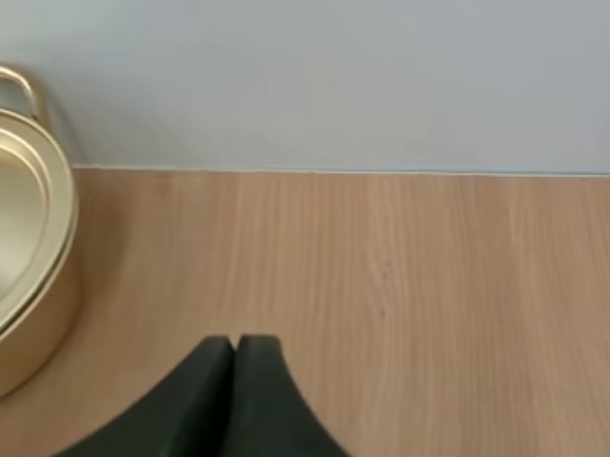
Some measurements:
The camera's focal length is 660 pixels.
**What's the distance between point (553,442) and point (29,77)?
a. 201 mm
b. 840 mm
c. 324 mm
d. 522 mm**
c.

**Give the depth of point (553,442) relative to the camera.
a. 1478 mm
b. 144 mm
c. 313 mm
d. 680 mm**
c.

**What depth would a depth sensor at the camera report for point (279,24)?
a. 324 mm
b. 157 mm**
a.

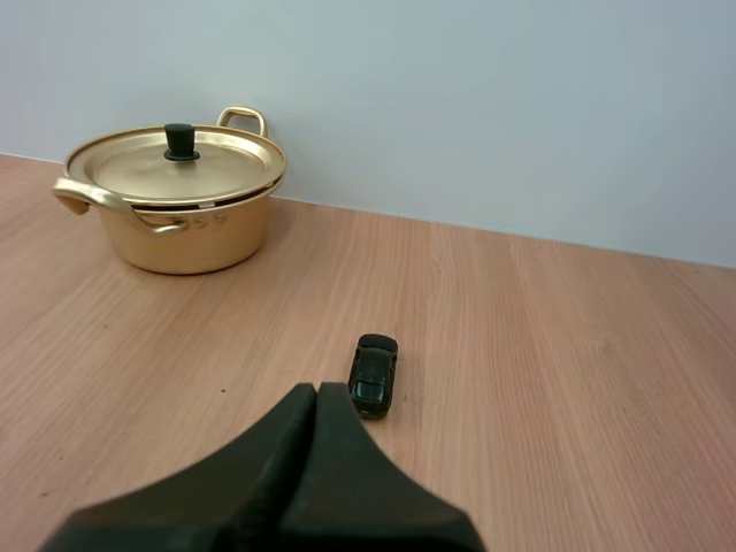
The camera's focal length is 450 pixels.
**What's the distance between point (690,81) and point (162,322)?
a. 2212 mm
b. 473 mm
c. 1323 mm
d. 791 mm**
b.

**Give the depth of point (67,488) relative to the camera.
a. 213 mm
b. 133 mm
c. 82 mm**
a.

**What depth would a depth sensor at the camera report for point (259,188)?
a. 662 mm
b. 338 mm**
b.

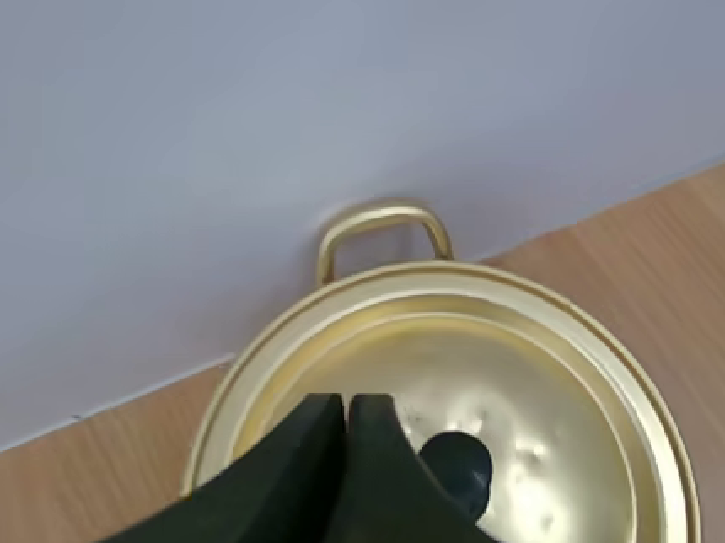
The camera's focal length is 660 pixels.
**What's the distance between point (636,260) and point (518,299)?
a. 64 mm
b. 539 mm
c. 265 mm
d. 130 mm**
d.

**Give the depth of point (636,260) relative to the camera.
a. 208 mm
b. 126 mm
c. 345 mm
d. 571 mm**
c.

**What depth would a depth sensor at the camera report for point (64,44)?
a. 77 mm
b. 147 mm
c. 279 mm**
b.

